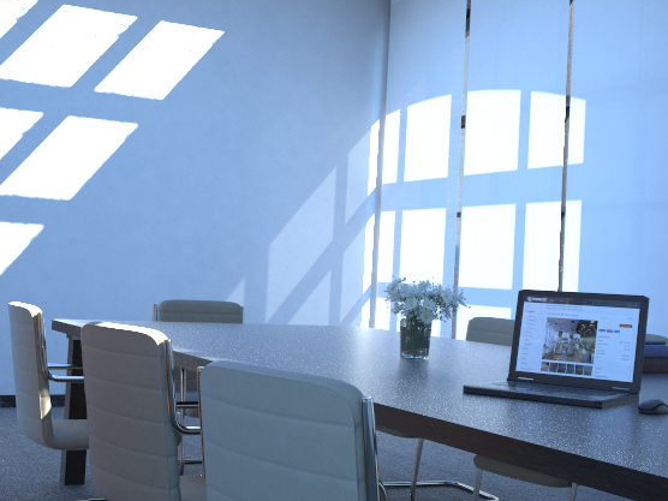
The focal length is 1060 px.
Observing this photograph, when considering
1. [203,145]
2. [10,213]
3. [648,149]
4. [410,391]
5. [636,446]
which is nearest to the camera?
[636,446]

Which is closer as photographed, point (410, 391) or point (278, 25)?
point (410, 391)

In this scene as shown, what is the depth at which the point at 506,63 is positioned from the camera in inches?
310

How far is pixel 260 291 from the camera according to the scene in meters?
9.01

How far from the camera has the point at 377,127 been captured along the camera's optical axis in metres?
9.53

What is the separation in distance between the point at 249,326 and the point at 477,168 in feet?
9.94

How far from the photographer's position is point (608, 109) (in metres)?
6.84

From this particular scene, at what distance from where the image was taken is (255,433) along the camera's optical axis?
6.67 feet

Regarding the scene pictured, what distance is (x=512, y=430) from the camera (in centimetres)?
213

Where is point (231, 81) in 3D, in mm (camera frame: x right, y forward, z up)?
(-852, 8887, 1412)

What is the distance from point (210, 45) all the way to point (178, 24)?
31 centimetres

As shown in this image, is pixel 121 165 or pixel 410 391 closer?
pixel 410 391

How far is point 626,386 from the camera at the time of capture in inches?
111

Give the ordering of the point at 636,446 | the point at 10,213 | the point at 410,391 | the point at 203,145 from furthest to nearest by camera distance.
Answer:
the point at 203,145, the point at 10,213, the point at 410,391, the point at 636,446

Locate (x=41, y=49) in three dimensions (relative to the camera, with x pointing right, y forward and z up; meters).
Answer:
(-2.22, 8.18, 1.53)

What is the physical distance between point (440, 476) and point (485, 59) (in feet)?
11.4

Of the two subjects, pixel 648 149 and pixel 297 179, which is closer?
pixel 648 149

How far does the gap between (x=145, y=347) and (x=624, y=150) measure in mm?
4391

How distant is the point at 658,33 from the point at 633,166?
835 mm

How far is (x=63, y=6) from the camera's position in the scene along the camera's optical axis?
8.26 meters

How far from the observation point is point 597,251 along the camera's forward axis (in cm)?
686

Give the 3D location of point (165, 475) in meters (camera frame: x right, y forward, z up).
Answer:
(-0.48, 3.11, -0.65)

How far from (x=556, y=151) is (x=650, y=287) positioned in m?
1.32
